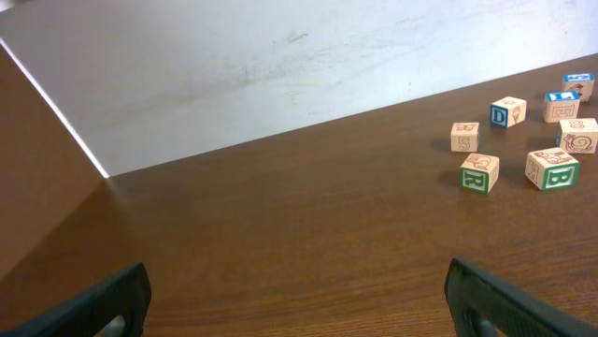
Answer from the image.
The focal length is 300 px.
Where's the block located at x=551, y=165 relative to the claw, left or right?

That's right.

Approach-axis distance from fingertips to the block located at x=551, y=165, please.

Something like 19.8 centimeters.

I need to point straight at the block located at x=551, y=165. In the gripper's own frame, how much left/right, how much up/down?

Move the gripper 24.9 centimeters to the right and 5.5 centimeters down.

